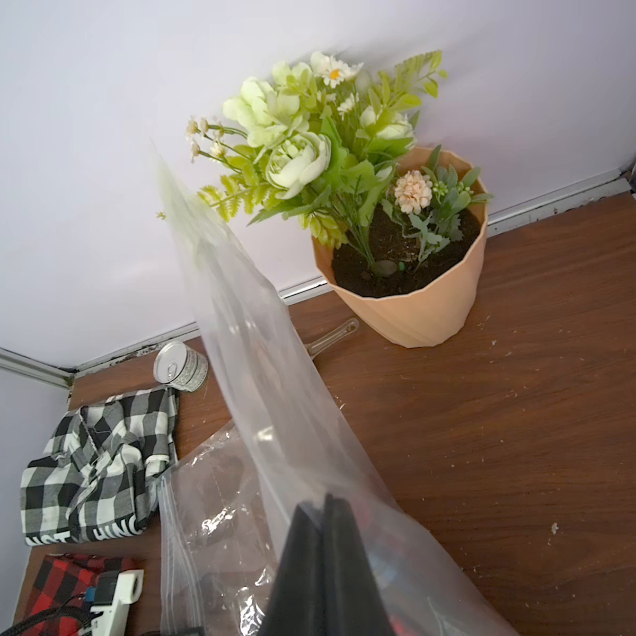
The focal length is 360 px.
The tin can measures 100 millimeters across.
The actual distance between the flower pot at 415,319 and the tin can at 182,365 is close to 421 millimeters.
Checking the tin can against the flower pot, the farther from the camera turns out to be the tin can.
